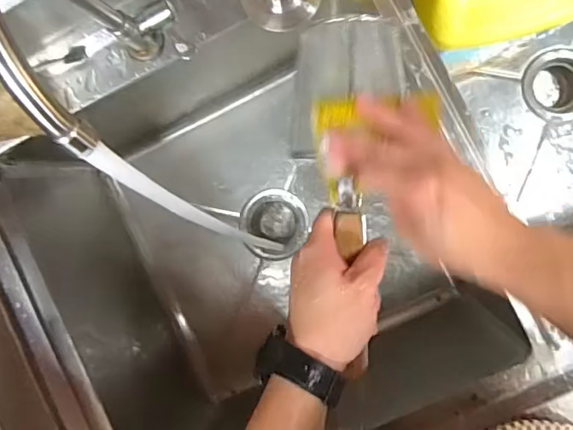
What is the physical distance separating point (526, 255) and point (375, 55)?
0.209 m

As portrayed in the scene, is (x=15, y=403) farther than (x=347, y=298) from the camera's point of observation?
Yes

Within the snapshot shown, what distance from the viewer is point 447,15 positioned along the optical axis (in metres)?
0.515

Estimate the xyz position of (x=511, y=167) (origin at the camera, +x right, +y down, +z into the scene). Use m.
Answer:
(0.348, -0.075, 0.760)

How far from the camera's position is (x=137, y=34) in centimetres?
47.3

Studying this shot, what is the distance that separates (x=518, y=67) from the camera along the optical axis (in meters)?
0.742

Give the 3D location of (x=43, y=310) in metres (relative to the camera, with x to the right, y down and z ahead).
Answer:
(-0.276, 0.108, 0.563)

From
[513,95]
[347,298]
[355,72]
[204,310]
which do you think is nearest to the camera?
[347,298]

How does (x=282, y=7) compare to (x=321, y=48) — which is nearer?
(x=321, y=48)

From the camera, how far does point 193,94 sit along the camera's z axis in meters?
0.773

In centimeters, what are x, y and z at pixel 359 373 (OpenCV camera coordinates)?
(5.9, 12.7, 41.4)

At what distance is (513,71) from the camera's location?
2.436 feet

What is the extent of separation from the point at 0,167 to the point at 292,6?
387 mm

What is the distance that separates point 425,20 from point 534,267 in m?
0.334

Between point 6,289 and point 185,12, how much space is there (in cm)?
37.5

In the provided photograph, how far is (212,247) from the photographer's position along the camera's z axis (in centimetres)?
85.4

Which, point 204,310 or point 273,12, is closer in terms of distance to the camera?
point 273,12

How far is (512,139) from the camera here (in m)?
0.757

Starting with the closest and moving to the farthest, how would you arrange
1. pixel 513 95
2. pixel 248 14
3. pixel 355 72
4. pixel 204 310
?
pixel 355 72
pixel 248 14
pixel 513 95
pixel 204 310

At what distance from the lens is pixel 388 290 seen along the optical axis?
0.798 metres

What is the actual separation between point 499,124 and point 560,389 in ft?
1.324

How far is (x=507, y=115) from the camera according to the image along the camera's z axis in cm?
75.4

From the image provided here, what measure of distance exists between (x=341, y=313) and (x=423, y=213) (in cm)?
9.4
